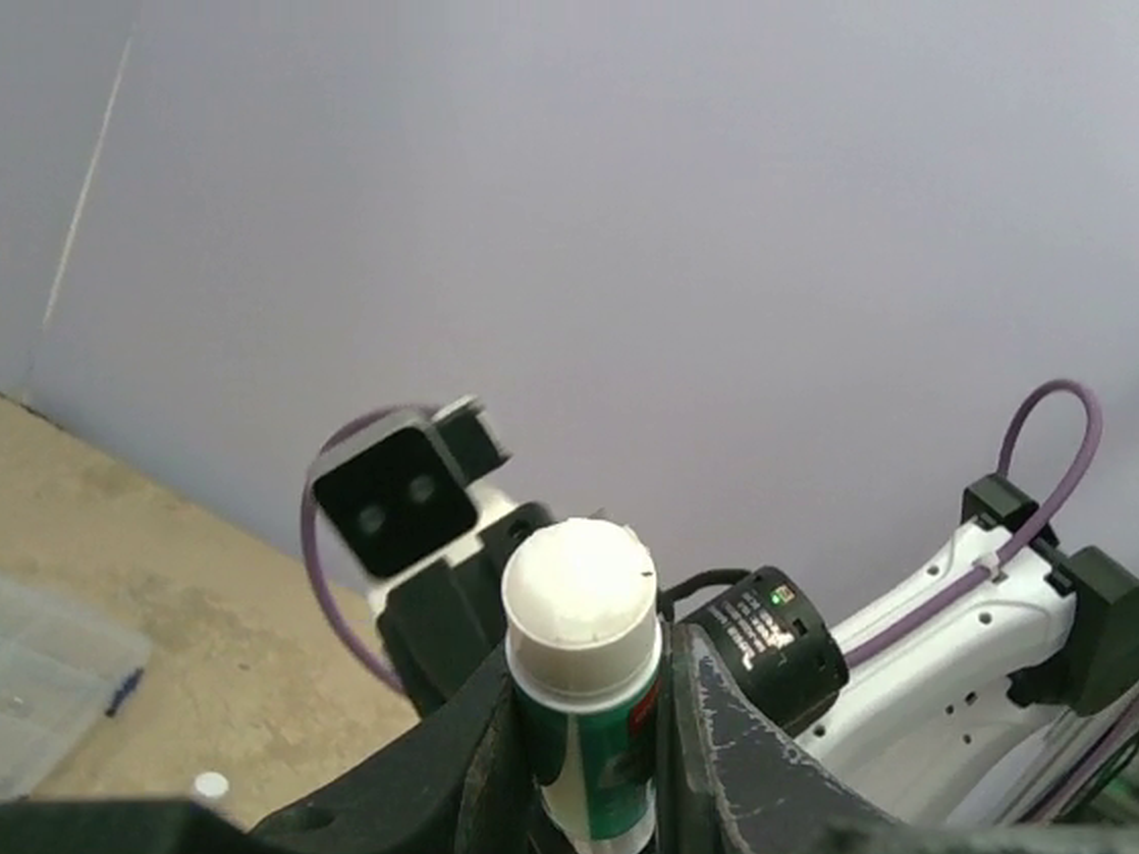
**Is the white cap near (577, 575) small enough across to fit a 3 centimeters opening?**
yes

